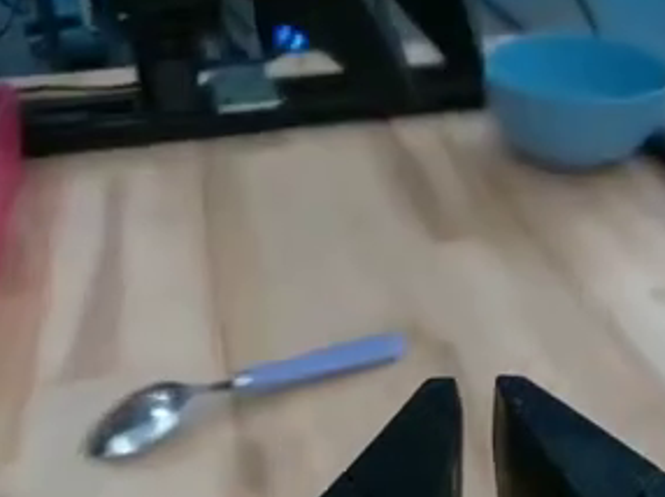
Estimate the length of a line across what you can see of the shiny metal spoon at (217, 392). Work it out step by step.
Real span ≈ 15.2 cm
Edges: (87, 441), (375, 335)
Span in pixels = √((375 - 87)² + (441 - 335)²) = 307 px
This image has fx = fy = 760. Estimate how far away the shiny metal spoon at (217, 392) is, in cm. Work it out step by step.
Distance from the camera = focal length · real span / span in pixels = 760 · 15.2 / 307 = 37.6 cm
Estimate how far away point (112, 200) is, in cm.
54.5
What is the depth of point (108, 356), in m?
0.408
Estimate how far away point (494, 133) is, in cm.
64.4
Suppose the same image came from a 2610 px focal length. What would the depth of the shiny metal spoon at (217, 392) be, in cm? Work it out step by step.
Distance from the camera = focal length · real span / span in pixels = 2610 · 15.2 / 307 = 129.2 cm
